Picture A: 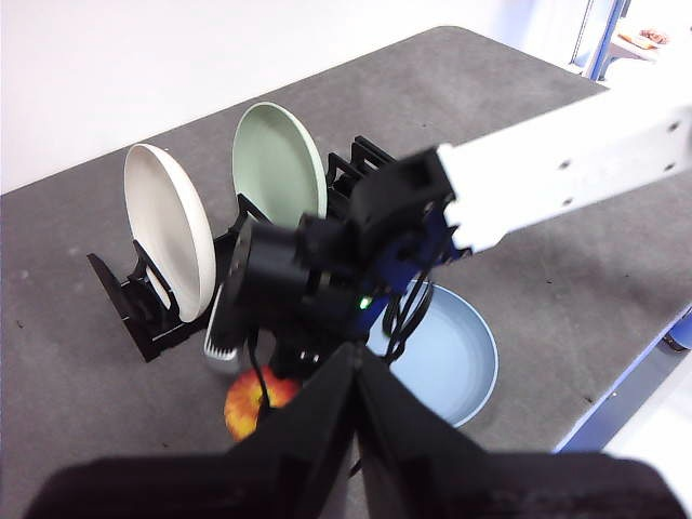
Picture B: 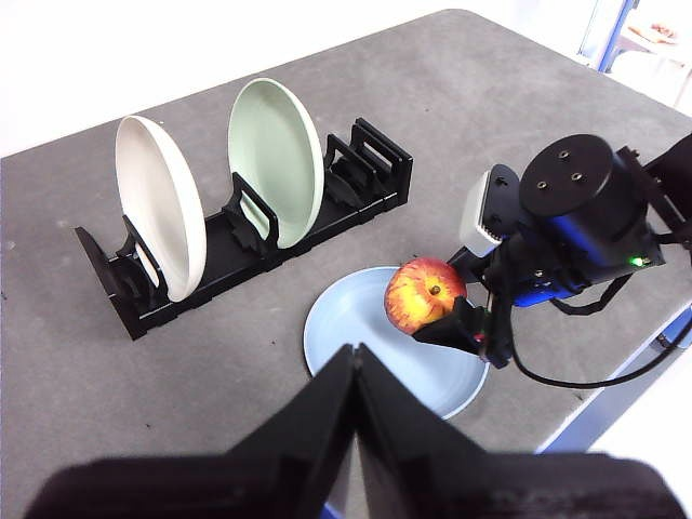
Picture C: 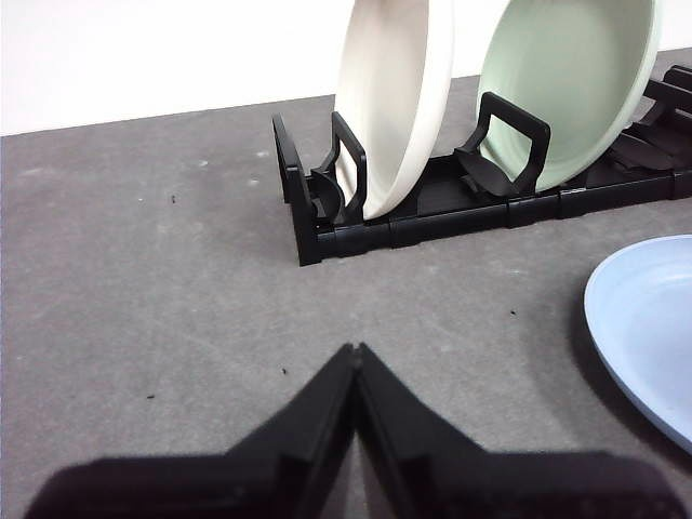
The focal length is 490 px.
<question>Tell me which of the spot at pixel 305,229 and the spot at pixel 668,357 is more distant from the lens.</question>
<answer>the spot at pixel 305,229</answer>
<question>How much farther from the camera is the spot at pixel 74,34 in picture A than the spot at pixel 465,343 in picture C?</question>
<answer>40.6 cm</answer>
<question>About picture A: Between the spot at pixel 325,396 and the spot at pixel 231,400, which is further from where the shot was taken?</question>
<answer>the spot at pixel 231,400</answer>
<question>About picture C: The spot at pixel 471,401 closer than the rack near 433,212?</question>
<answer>yes</answer>
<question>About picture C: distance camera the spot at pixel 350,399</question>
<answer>10.9 cm</answer>
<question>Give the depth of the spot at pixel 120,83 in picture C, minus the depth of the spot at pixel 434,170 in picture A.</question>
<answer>34.4 cm</answer>
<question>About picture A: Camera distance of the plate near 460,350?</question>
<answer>55.5 cm</answer>
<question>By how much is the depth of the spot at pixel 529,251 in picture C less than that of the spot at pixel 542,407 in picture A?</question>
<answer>14.7 cm</answer>
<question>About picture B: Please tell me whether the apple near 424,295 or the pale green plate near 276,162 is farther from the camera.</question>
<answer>the pale green plate</answer>
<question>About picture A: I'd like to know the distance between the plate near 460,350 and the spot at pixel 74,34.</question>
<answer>68.2 cm</answer>
